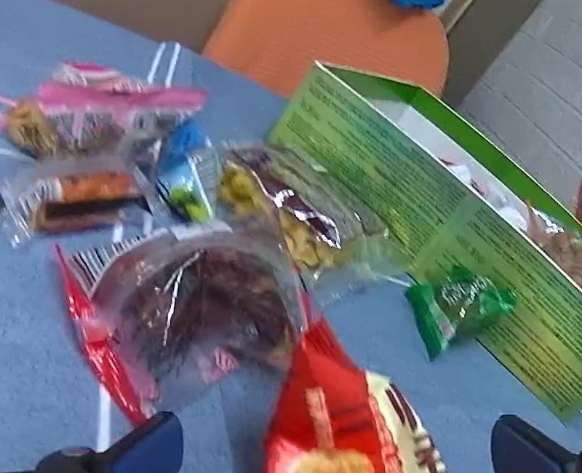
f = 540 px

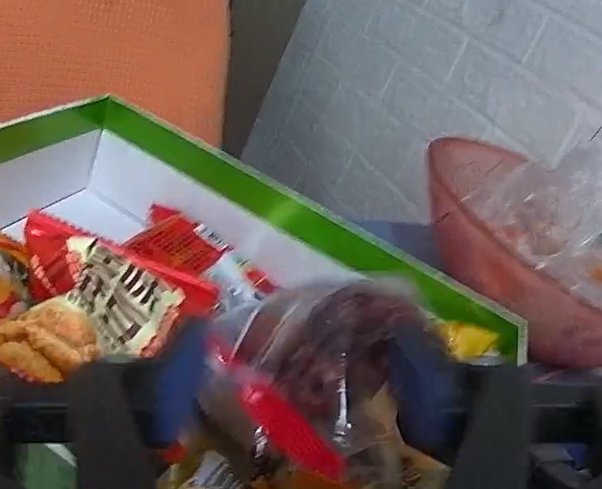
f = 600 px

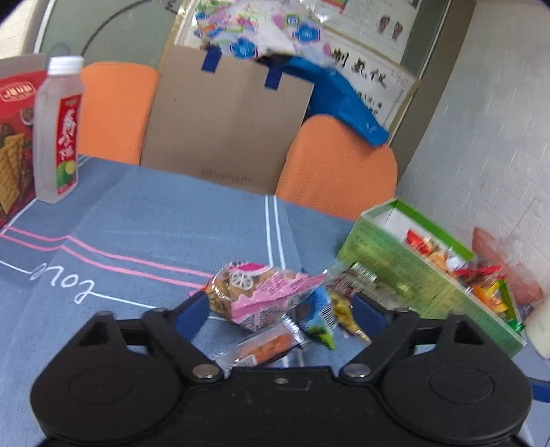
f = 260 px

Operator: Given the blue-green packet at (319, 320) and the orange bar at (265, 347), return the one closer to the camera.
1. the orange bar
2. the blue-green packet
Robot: 1.
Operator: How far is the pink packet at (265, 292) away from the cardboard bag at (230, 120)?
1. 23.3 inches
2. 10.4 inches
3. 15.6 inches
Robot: 1.
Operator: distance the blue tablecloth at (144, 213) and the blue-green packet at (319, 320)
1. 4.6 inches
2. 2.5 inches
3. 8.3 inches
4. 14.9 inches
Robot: 3.
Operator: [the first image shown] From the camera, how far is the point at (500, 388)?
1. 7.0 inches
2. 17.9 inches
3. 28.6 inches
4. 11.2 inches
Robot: 4.
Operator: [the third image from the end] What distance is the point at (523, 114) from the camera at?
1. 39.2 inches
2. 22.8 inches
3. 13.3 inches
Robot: 1.
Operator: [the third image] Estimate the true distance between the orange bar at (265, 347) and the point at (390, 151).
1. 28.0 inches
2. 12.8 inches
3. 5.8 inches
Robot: 1.
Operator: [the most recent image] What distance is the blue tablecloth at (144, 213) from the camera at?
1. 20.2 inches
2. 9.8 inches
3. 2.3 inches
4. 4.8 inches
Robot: 2.
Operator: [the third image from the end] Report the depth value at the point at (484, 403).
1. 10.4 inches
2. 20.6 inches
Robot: 1.
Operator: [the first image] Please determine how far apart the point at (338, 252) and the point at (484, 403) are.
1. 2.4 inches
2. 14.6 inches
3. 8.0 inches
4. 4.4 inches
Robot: 4.
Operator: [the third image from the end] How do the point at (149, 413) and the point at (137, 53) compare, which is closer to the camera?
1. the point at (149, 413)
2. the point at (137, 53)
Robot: 1.
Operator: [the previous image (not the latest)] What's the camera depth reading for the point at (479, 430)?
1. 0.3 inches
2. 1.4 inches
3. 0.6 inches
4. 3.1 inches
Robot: 4.
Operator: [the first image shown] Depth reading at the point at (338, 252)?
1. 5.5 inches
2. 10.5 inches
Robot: 2.
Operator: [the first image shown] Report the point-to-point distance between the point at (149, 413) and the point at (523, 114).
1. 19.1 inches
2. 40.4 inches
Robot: 2.
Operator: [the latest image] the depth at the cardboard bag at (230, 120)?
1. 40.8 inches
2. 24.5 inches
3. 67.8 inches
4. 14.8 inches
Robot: 2.
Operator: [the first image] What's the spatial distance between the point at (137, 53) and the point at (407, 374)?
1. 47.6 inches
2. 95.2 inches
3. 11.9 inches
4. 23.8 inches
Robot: 3.
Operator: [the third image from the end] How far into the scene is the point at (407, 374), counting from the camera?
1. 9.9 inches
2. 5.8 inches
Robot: 1.
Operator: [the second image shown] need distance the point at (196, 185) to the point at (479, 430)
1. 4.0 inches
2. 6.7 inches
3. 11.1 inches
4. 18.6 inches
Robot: 3.
